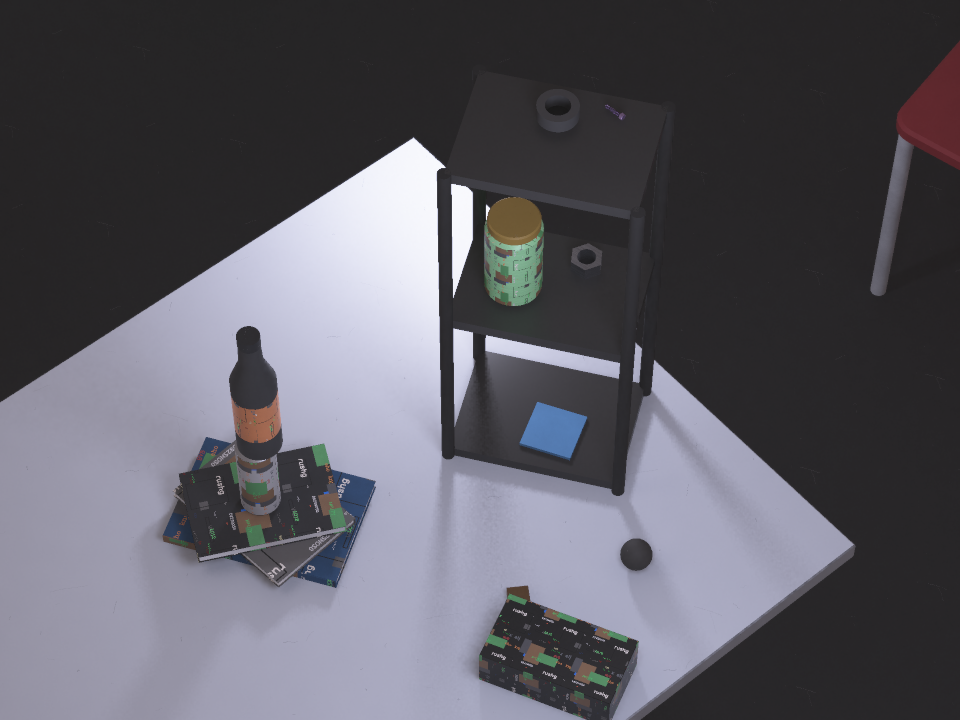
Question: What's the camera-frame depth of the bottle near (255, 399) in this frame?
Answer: I'd estimate 11.7 feet.

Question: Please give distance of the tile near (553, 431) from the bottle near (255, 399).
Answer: Best guess: 1.6 feet.

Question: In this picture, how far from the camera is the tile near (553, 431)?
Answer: Somewhere near 12.8 feet.

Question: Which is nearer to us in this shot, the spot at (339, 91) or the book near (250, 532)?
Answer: Pretty sure it's the book near (250, 532).

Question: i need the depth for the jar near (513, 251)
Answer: Maybe 11.7 feet.

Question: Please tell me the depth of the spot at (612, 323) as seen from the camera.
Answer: Depth: 12.0 feet.

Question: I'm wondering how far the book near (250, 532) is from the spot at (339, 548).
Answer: Just about 0.4 feet.

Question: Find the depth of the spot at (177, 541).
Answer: 12.5 feet from the camera.

